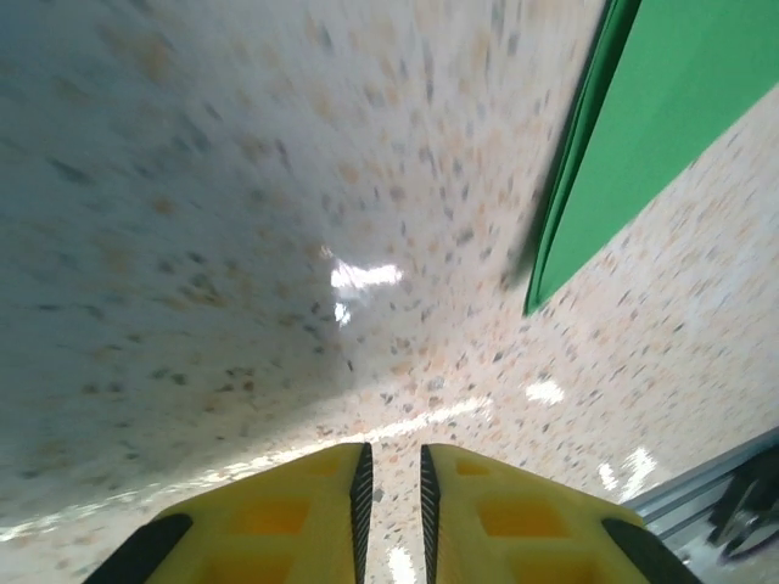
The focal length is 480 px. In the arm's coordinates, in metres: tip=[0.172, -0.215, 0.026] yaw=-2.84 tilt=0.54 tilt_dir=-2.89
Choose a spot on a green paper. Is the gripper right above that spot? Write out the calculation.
Green paper: at (699, 60)
Spot straight below the gripper: (353, 407)
Error right in the picture ≈ 0.095 m
Error up in the picture ≈ 0.069 m
Picture right, in the arm's axes = (cos(yaw), sin(yaw)) = (cos(-2.84), sin(-2.84)) = (-0.955, -0.297)
Picture up, in the arm's axes = (-sin(yaw), cos(yaw)) = (0.297, -0.955)
Move = error right · picture right + error up · picture up = 0.095 · (-0.955, -0.297) + 0.069 · (0.297, -0.955) = (-0.070, -0.094) m
Goal = tip + move = (0.172, -0.215) + (-0.070, -0.094) = (0.102, -0.309) m
Length of the move = √((-0.070)² + (-0.094)²) = 0.117 m
Lined up (within 0.02 m)? 0.117 ≥ 0.02, so no
